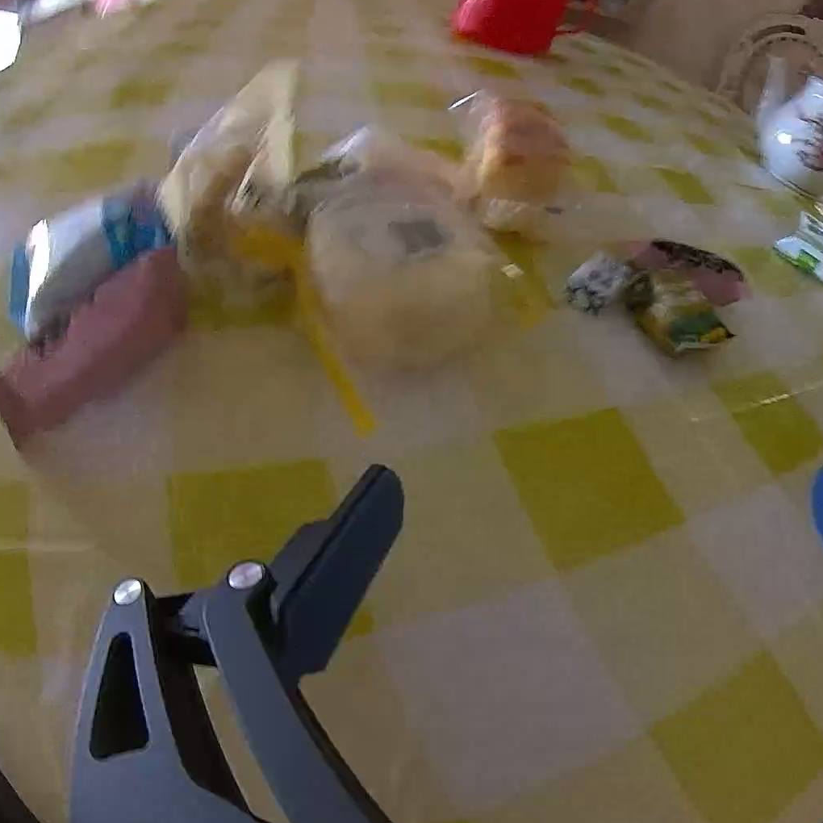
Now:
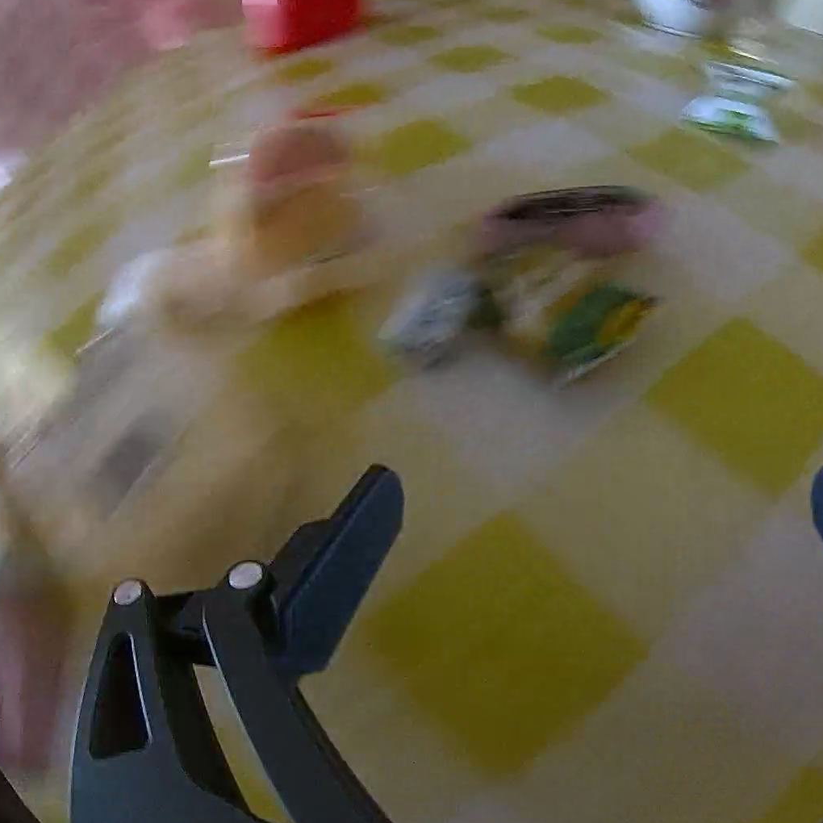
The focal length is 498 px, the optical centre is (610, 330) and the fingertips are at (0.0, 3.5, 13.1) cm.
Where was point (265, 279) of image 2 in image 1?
[498, 198]
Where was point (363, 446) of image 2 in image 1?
[535, 333]
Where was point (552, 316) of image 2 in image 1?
[677, 312]
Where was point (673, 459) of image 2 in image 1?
[720, 425]
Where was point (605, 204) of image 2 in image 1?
[725, 268]
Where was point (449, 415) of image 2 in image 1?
[595, 341]
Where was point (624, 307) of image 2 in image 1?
[717, 329]
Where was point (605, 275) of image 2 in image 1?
[711, 307]
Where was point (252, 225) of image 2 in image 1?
[504, 158]
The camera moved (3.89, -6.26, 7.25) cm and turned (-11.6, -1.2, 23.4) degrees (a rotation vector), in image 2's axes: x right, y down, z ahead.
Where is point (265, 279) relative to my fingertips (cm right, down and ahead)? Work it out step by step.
In image 1: (498, 198)
Lens distortion: too large to triangulate
Depth ≈ 14.1 cm
Right of the camera ≈ -11.9 cm
Down from the camera ≈ -1.8 cm
Offset = (right, down, depth) - fingertips = (-11.9, -1.8, 14.1) - (0.0, 3.5, 13.1) = (-11.9, -5.3, 1.0) cm
Between the fingers? no
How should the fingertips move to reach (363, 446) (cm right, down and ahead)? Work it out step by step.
In image 1: (535, 333)
Lens distortion: large, but it has little effect on this depth
With the camera's turn undone = (535, 333) rotated by (11.6, 1.2, -23.4) degrees = (531, 262)
Parallax in y = 262 - 446 = -184 px
Pixels from centre = 262 - 330 = -68 px
Depth = (focal length * move down - pixels from centre * move ahead) / parallax = (498 * (-6.26) - (-68) * 7.25) / (-184) = (-3117.48 - (-493)) / (-184) = -2624.48 / (-184) = 14.3 cm
Right of the camera ≈ -8.0 cm
Down from the camera ≈ 3.7 cm
Offset = (right, down, depth) - fingertips = (-8.0, 3.7, 14.3) - (0.0, 3.5, 13.1) = (-8.0, 0.2, 1.2) cm
Between the fingers? no
